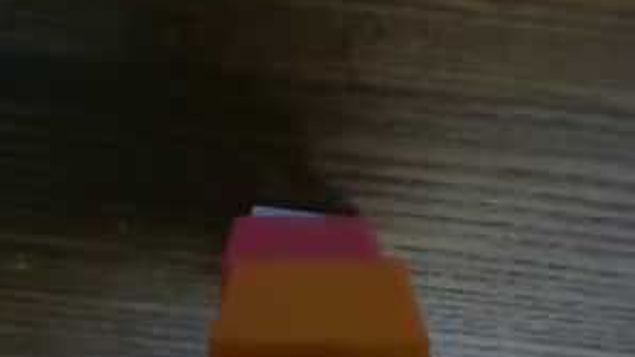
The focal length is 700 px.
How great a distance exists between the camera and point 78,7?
0.482 feet

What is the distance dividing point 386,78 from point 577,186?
2.00 inches

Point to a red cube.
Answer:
[306, 237]

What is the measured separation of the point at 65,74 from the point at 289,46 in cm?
4.9

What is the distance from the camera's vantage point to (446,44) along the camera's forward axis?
0.152 metres

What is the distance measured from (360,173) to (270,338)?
0.077 metres

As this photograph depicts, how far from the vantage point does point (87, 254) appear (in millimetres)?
159

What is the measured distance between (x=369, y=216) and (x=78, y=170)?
6.6cm

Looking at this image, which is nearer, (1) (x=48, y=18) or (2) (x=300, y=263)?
(2) (x=300, y=263)

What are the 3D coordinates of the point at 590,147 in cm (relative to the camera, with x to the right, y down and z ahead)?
(6.2, -0.7, 15.8)

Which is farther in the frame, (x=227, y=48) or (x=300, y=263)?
(x=227, y=48)

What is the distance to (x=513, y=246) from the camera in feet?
0.533

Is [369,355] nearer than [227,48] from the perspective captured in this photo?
Yes

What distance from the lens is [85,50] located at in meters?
0.149

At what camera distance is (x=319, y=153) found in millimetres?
156

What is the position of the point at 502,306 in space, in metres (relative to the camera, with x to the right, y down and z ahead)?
(0.044, 0.030, 0.166)

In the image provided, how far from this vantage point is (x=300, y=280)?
0.329ft

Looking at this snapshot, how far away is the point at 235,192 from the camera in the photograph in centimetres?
15.7
